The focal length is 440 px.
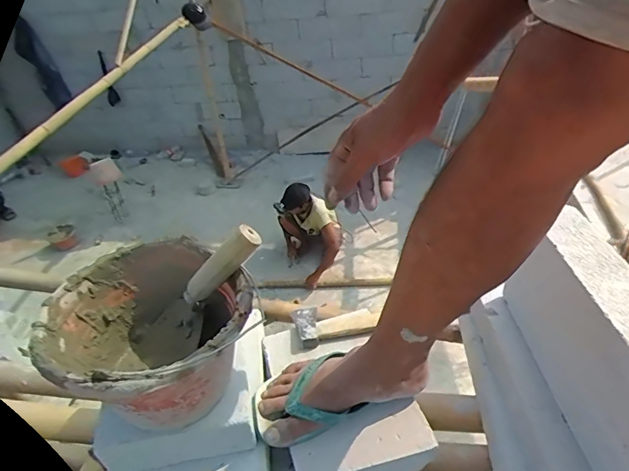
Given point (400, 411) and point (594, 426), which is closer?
point (594, 426)

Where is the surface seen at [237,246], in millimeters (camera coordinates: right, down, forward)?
(-92, 14, 530)

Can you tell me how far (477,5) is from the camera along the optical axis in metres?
0.400

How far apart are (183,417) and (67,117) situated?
1.959 metres

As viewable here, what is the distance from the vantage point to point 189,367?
0.453 m

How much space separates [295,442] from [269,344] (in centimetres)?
16.9

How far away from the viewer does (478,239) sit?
430 millimetres

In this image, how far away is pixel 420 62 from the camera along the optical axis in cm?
43.3

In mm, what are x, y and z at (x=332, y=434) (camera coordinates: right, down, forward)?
(25, 283, 631)

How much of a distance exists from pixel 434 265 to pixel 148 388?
12.50 inches

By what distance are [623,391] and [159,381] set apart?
53.9 centimetres

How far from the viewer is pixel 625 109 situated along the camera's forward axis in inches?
12.84

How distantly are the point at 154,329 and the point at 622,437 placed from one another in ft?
2.035

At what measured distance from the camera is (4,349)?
223.6cm

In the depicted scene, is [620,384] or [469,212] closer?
[469,212]

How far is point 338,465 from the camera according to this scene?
1.959 ft

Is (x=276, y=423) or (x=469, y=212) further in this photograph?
(x=276, y=423)

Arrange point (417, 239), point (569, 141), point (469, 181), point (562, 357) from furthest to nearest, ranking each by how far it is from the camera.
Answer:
point (562, 357)
point (417, 239)
point (469, 181)
point (569, 141)

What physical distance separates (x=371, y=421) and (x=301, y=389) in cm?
11.5

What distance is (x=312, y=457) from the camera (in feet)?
1.992

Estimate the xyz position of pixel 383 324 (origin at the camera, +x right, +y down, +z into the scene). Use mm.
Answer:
(92, 118, 587)

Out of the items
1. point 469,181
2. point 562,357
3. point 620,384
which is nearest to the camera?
point 469,181

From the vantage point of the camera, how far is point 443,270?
46.8 cm
